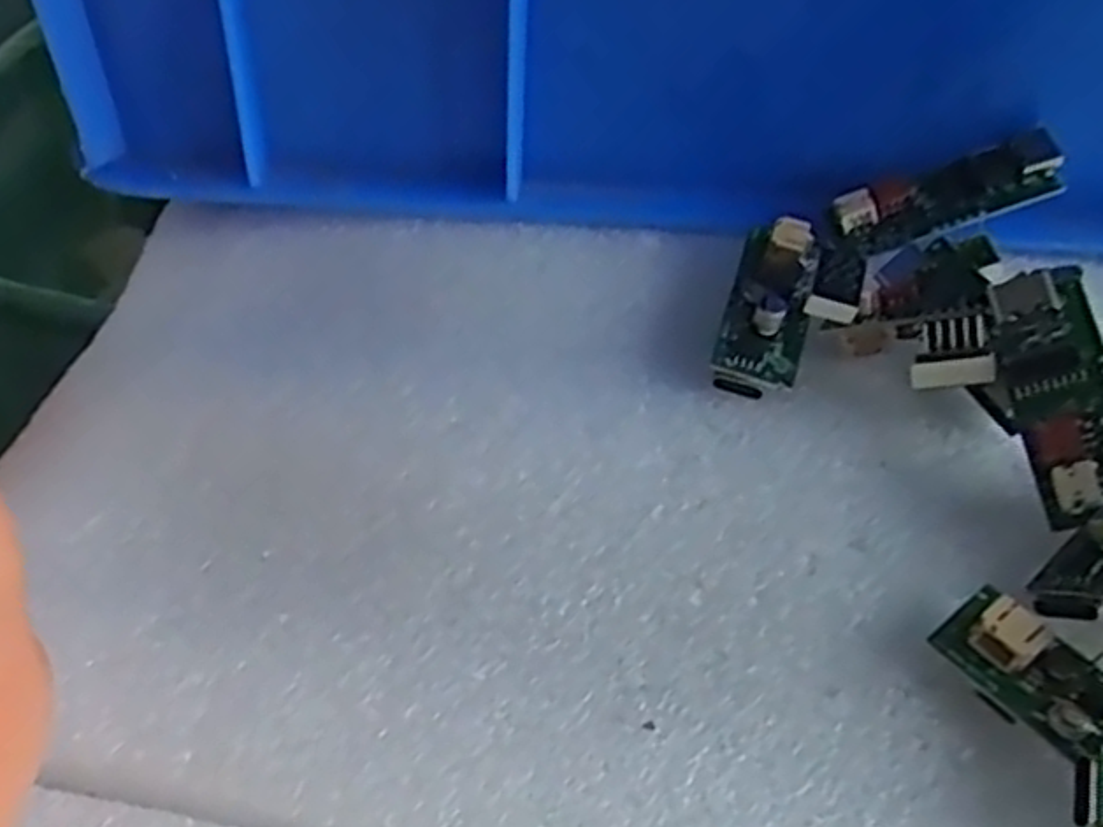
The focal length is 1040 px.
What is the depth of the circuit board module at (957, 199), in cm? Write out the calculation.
Edge pixels: (825, 233), (1063, 153)
Actual size ≈ 4.4 cm
Apparent size = √((1063 - 825)² + (233 - 153)²) = 251 px
Depth = focal length × actual size / apparent size = 1040 × 4.4 / 251 = 18.2 cm
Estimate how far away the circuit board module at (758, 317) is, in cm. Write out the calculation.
Edge pixels: (794, 217), (745, 397)
Actual size ≈ 3.2 cm
Apparent size = √((794 - 745)² + (397 - 217)²) = 187 px
Depth = focal length × actual size / apparent size = 1040 × 3.2 / 187 = 17.8 cm
